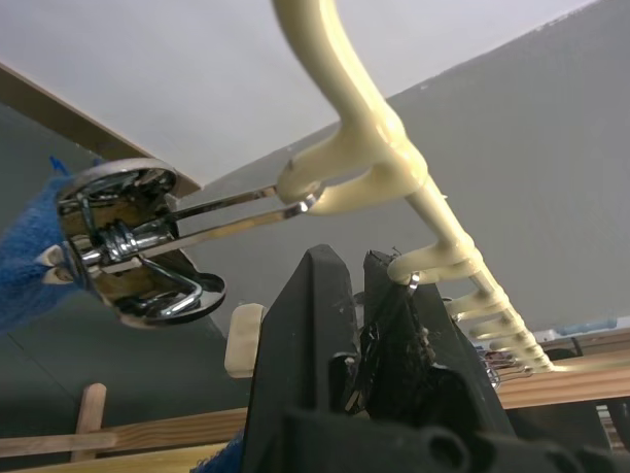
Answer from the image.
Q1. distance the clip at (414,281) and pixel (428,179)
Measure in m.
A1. 0.02

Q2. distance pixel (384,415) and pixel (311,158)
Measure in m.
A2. 0.05

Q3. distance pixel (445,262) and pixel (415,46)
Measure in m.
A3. 0.68

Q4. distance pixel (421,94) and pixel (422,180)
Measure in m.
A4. 0.67

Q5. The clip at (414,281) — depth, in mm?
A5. 78

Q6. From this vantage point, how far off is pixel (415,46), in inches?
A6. 26

